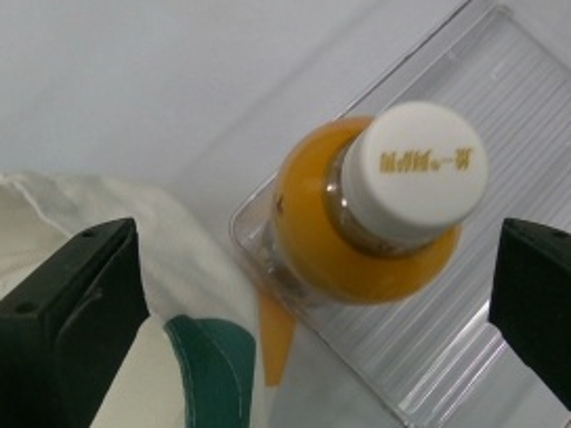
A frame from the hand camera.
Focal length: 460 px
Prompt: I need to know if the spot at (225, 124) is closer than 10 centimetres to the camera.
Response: No.

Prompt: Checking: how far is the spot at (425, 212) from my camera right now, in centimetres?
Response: About 9.7 centimetres.

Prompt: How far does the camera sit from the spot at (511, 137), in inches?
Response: About 11.5 inches.

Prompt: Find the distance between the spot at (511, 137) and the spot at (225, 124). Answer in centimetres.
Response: About 18.0 centimetres.

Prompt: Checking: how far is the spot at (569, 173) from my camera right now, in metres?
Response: About 0.293 metres.

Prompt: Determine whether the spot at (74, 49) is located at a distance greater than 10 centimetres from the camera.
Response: Yes.

